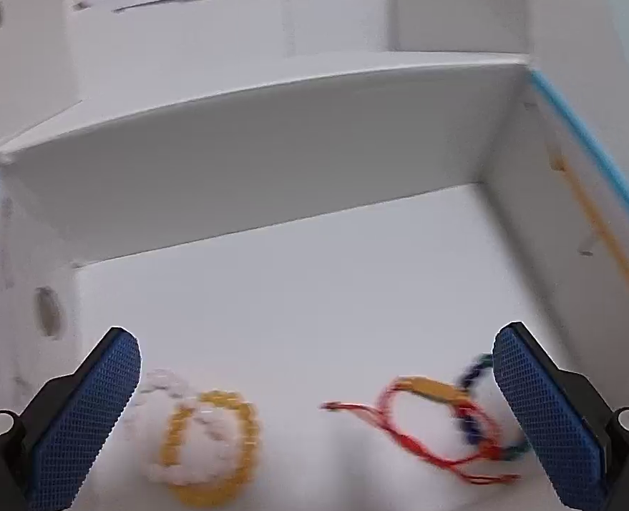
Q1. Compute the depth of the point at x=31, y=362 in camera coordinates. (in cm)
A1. 20 cm.

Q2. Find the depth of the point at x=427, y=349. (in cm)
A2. 27 cm.

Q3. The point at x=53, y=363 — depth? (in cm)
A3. 23 cm.

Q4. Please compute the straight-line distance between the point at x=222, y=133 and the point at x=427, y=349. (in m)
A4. 0.18 m.

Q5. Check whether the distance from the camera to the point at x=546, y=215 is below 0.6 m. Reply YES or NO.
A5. YES.

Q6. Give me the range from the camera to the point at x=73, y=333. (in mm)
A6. 265 mm.

